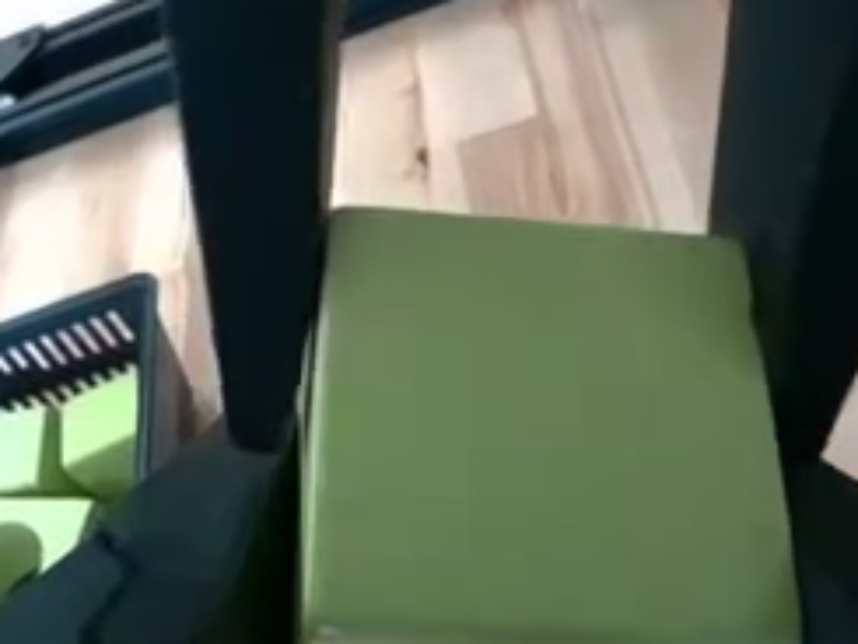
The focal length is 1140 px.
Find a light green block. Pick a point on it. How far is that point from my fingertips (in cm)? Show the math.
Where the fingertips would meet: pixel (469, 439), depth ~ 11.0 cm
Light green block: pixel (548, 540), depth ~ 7.3 cm
Ahead = object depth - fingertip depth = 7.3 - 11.0 = -3.7 cm
Right of the fingertips ~ 0.2 cm
Down from the fingertips ~ 0.0 cm
Total distance = sqrt(ahead**2 + right**2 + down**2) = sqrt((-3.7)**2 + 0.2**2 + 0.0**2) = 3.7 cm
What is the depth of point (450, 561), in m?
0.07
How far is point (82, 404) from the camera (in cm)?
39.4
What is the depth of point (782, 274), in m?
0.08
